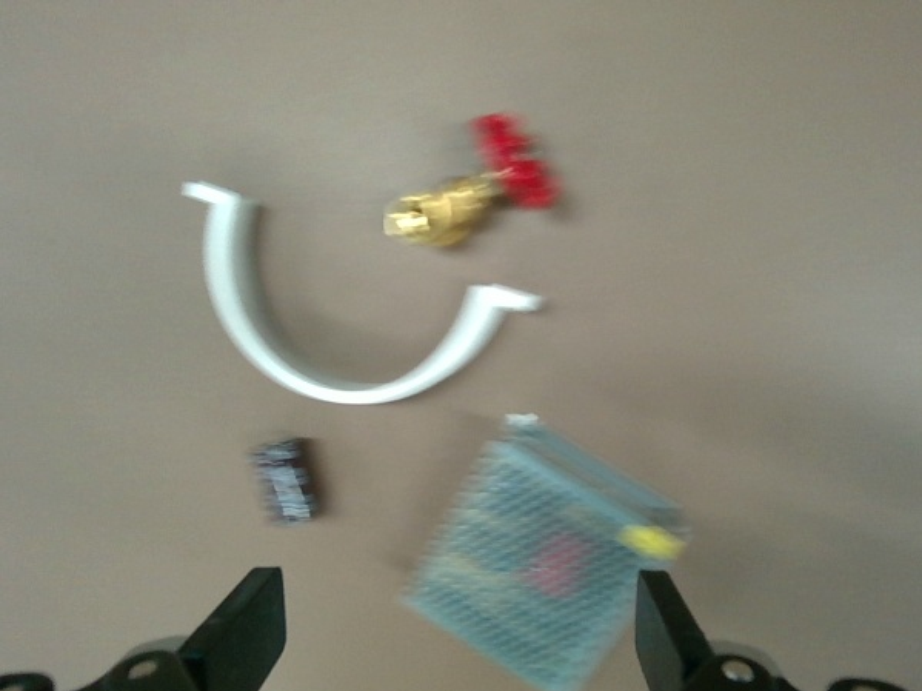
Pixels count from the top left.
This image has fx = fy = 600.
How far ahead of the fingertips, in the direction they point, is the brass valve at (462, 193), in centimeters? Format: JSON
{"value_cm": 14.0}
